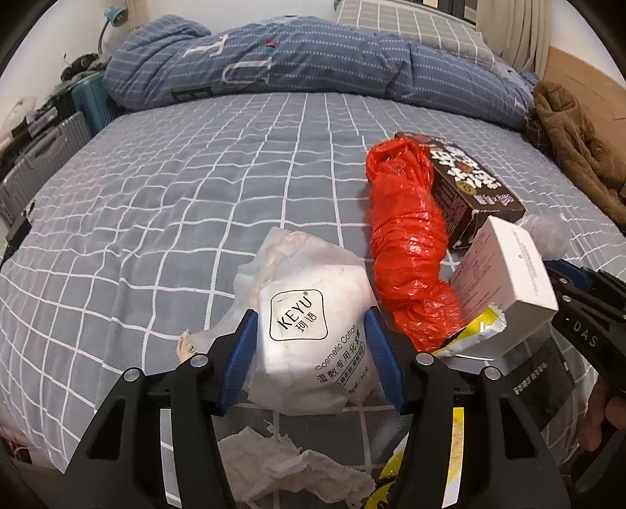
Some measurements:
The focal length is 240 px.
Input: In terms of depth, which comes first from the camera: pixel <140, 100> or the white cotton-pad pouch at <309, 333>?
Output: the white cotton-pad pouch at <309, 333>
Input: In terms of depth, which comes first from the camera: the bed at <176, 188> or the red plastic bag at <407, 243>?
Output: the red plastic bag
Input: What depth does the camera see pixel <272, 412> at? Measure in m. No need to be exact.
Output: about 0.11 m
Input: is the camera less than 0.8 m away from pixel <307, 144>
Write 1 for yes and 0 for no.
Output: 1
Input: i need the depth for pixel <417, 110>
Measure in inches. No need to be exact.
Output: about 21 in
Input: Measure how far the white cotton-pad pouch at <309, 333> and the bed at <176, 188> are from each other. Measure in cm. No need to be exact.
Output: about 24 cm
